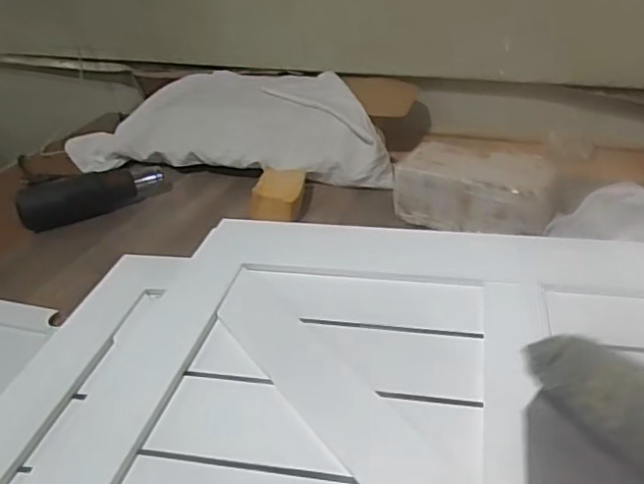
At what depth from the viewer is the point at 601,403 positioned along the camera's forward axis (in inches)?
5.81

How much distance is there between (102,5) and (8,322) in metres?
0.911

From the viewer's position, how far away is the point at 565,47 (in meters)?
1.096

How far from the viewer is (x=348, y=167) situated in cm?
102.1

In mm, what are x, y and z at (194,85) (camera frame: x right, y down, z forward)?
(-298, -369, 1389)

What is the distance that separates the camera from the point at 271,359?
0.315 metres

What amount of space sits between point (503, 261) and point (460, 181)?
0.480m

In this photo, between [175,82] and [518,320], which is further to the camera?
[175,82]

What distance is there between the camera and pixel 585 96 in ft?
3.680

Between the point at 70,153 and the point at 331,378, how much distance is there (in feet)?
3.640

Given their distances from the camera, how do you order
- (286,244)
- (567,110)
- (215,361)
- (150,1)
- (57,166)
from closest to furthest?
(215,361) < (286,244) < (567,110) < (57,166) < (150,1)

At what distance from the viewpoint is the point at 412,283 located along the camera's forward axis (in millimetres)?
366

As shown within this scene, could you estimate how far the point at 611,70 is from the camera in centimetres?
108.8

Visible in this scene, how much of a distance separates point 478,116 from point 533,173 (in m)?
0.439

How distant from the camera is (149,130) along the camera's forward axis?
46.60 inches

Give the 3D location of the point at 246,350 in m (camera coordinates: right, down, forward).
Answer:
(-0.040, 0.059, 0.323)

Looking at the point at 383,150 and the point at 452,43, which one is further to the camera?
the point at 452,43

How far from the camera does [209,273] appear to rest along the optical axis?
425 mm

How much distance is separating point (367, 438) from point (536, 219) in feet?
2.025

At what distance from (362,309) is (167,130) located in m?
0.921

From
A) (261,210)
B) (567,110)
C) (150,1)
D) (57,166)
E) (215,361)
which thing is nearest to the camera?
(215,361)

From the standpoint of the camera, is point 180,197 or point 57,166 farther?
point 57,166

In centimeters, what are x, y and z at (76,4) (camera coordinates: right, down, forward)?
(-62.3, -60.5, 150.9)
